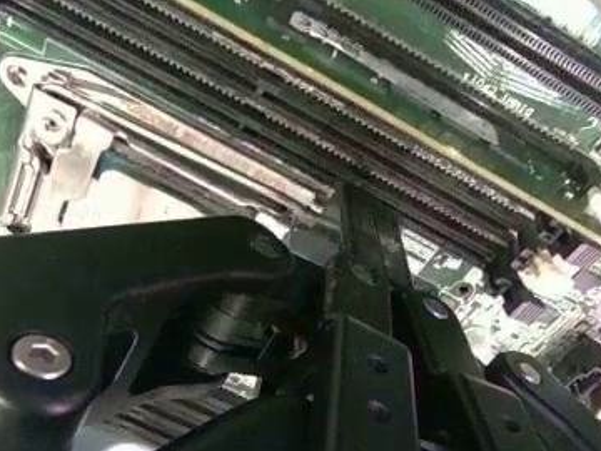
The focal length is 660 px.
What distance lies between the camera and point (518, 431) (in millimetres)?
93

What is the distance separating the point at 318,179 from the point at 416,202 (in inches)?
1.00

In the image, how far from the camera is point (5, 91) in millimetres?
169

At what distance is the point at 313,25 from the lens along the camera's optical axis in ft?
0.469

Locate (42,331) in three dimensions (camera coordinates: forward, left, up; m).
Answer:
(0.076, 0.030, -0.012)

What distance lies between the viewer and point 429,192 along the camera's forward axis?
16.2 centimetres

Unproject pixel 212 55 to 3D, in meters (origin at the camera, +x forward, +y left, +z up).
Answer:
(0.152, 0.020, 0.038)

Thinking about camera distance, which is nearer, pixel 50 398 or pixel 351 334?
pixel 50 398

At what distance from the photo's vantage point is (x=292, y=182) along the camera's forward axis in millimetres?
168

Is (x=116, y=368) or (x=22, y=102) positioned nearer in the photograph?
(x=116, y=368)

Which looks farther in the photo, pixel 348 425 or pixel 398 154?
pixel 398 154

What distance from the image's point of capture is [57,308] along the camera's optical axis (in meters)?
0.080

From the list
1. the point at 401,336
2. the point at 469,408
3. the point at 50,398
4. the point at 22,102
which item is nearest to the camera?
the point at 50,398

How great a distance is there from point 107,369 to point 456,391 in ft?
0.170

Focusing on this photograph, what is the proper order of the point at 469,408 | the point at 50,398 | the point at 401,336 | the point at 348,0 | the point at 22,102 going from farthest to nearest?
the point at 22,102, the point at 348,0, the point at 401,336, the point at 469,408, the point at 50,398

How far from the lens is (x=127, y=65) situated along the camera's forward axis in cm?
15.6

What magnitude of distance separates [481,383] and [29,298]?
66 millimetres

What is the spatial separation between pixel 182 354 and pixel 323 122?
0.232ft

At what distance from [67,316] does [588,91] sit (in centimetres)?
11.1

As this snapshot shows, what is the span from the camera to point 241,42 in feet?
0.482

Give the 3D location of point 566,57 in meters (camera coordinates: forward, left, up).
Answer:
(0.133, -0.053, 0.034)

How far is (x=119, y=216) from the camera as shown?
17.5cm

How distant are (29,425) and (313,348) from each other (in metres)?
0.048
